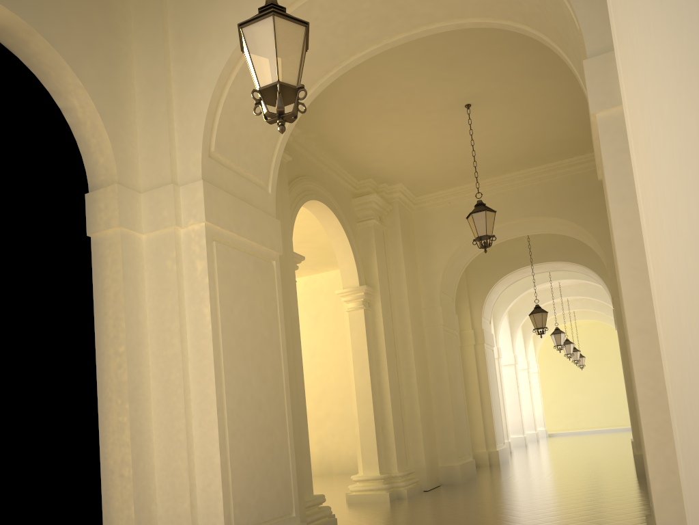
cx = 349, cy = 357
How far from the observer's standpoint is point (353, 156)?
37.7ft

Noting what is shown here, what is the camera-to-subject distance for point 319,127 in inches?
405

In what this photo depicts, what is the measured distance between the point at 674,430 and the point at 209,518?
16.3ft

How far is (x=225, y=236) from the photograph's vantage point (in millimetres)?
6191

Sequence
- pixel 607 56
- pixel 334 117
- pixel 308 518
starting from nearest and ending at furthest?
pixel 607 56, pixel 308 518, pixel 334 117

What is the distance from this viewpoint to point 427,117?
405 inches

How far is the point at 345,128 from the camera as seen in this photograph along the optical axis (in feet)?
34.0

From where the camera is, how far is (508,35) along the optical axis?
8258 mm

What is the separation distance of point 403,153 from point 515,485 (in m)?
6.92

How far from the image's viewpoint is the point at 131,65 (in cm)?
627

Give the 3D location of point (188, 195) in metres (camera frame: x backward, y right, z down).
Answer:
(-5.96, -1.60, -1.61)

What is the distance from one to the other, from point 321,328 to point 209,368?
14283 mm

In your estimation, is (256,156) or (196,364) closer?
(196,364)

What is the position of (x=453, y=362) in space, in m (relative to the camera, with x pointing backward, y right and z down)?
(-14.09, 2.45, 0.11)

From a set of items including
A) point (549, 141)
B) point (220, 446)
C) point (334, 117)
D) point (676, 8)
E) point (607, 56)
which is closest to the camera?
point (676, 8)

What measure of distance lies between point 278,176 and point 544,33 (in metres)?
4.39

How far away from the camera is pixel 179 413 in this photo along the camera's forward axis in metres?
5.73

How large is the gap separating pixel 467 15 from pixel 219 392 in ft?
15.0

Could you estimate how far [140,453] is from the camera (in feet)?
18.6

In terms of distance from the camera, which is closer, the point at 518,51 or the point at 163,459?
the point at 163,459

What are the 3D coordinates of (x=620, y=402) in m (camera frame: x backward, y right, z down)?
(-36.17, 16.42, 2.68)

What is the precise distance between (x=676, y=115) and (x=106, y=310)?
19.2 feet

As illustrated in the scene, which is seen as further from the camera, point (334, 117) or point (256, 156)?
point (334, 117)
